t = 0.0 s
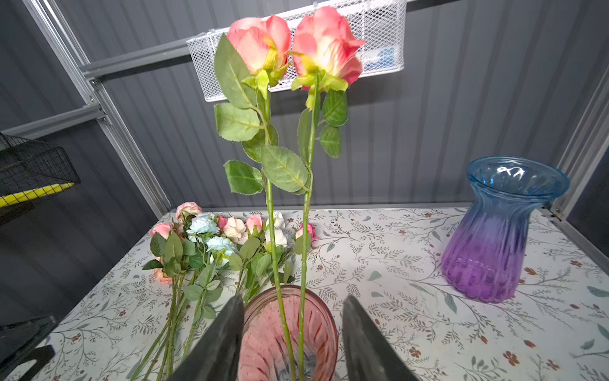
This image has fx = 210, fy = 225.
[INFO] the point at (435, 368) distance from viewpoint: 31.6 cm
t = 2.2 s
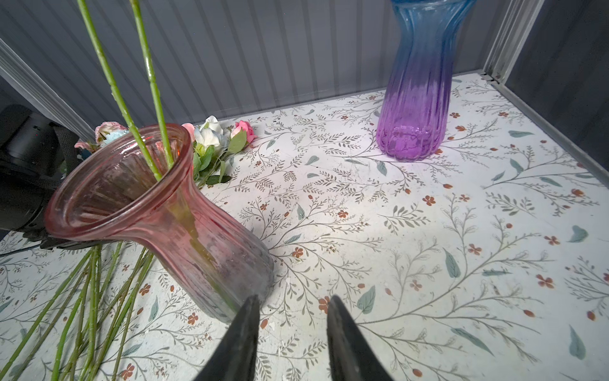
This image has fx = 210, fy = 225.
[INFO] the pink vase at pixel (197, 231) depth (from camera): 17.1 cm
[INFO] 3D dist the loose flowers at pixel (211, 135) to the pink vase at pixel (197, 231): 32.2 cm
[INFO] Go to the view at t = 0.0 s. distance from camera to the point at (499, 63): 42.3 cm
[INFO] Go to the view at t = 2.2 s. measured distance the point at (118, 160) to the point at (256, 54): 45.6 cm
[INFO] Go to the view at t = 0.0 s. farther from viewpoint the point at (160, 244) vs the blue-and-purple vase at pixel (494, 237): the point at (160, 244)
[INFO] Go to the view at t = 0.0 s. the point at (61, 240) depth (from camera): 56.2 cm
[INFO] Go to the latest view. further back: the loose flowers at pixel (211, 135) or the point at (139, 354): the loose flowers at pixel (211, 135)
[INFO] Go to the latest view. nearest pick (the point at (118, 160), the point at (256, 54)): the point at (118, 160)
